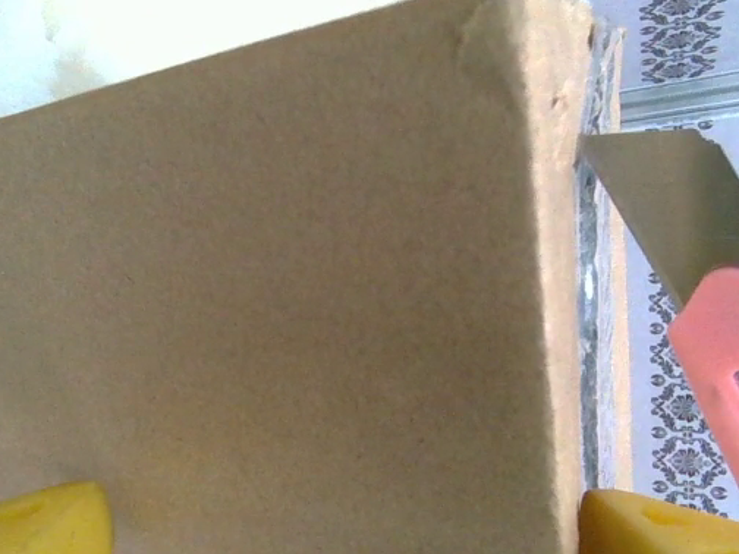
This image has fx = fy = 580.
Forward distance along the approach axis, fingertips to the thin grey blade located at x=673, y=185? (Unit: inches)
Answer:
1.0 inches
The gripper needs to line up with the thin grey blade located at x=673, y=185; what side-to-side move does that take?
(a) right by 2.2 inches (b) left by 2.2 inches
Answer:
a
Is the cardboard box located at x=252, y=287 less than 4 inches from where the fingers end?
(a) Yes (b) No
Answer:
a
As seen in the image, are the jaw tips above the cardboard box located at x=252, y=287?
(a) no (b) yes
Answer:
a
